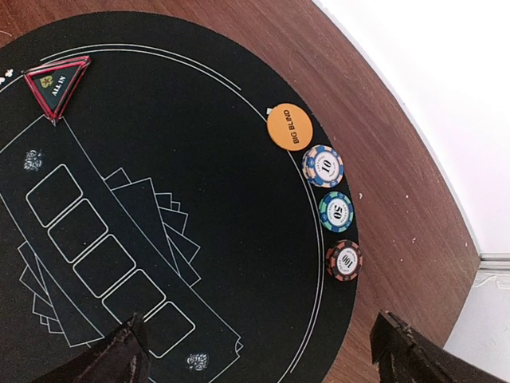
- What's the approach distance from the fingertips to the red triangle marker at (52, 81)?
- Looks like 13.7 centimetres.
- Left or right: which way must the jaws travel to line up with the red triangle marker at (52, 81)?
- Confirmed: left.
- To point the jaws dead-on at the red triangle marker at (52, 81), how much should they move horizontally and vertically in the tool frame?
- It's 18.4 centimetres to the left and 10.3 centimetres up in the gripper's frame.
